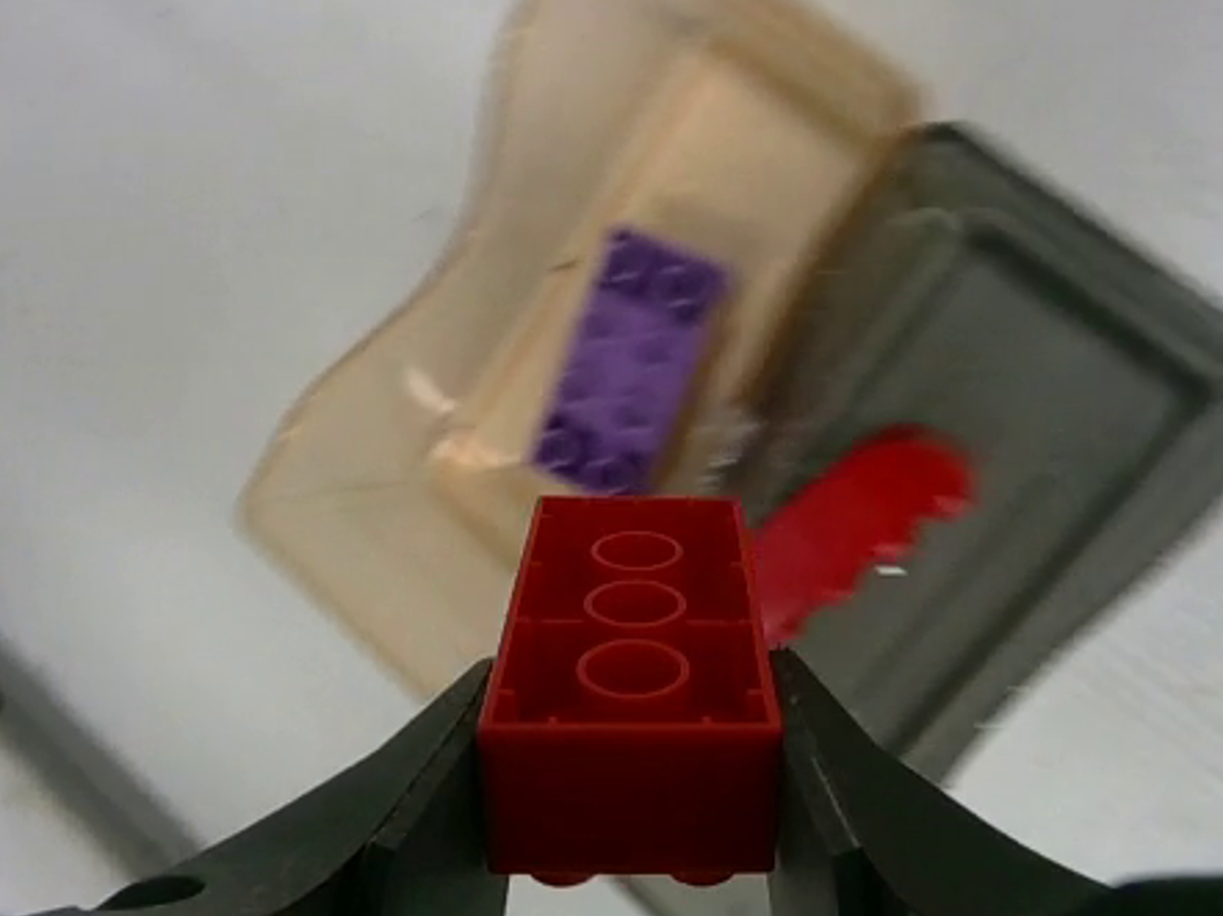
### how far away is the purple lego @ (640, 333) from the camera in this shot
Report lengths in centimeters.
26 cm.

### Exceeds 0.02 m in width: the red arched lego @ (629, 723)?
Yes.

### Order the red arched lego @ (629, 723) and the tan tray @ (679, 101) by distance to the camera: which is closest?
The red arched lego.

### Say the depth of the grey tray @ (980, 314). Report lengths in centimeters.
25 cm.

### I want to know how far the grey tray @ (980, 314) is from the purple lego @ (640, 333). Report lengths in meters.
0.08 m.

